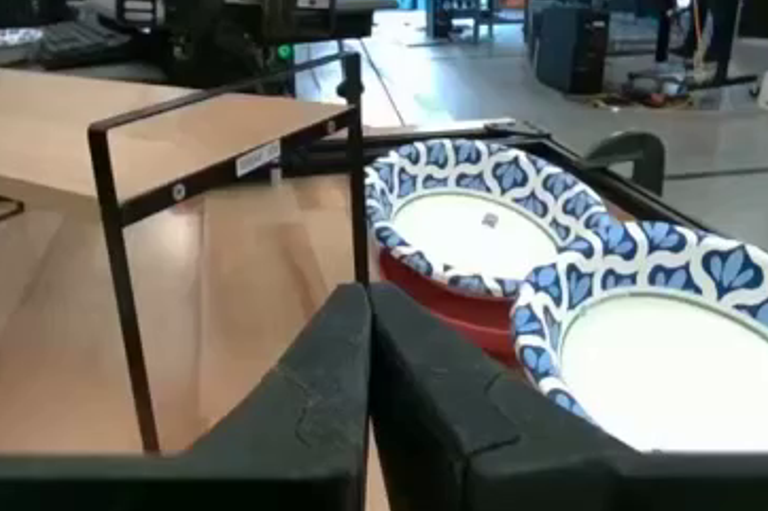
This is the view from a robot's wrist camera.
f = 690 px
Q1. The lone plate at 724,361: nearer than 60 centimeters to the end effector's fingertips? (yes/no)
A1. Yes

